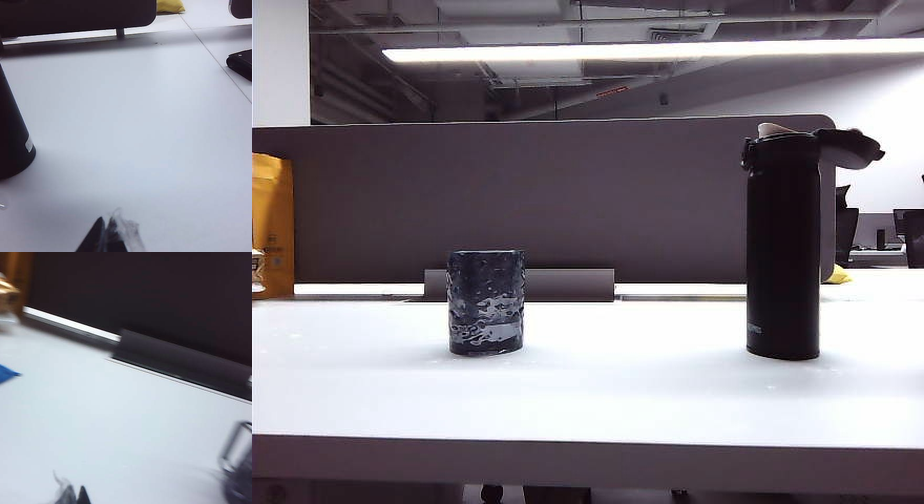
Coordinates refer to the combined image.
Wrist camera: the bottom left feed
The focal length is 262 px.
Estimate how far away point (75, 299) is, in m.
0.73
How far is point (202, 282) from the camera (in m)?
0.65
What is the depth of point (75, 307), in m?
0.74
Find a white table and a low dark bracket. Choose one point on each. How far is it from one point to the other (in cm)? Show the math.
White table: at (83, 425), depth ~ 39.0 cm
Low dark bracket: at (182, 362), depth ~ 69.9 cm
Gap across the image ~ 27.5 cm
Depth gap = 69.9 - 39.0 = 30.9 cm
Straight-line distance = sqrt(gap across the image**2 + depth gap**2) = sqrt(27.5**2 + 30.9**2) = 41.4 cm
